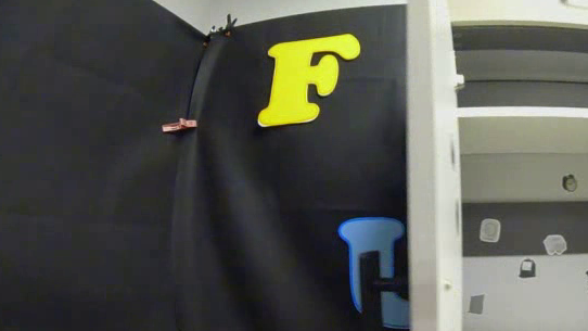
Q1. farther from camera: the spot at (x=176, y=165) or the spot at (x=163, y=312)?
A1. the spot at (x=176, y=165)

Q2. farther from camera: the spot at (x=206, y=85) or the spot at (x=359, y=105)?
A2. the spot at (x=206, y=85)

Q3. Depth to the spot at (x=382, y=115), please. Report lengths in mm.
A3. 683 mm

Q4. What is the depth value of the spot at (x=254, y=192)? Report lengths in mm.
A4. 748 mm

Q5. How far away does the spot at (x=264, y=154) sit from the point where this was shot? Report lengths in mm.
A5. 762 mm

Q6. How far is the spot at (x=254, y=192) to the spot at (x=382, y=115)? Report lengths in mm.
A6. 322 mm

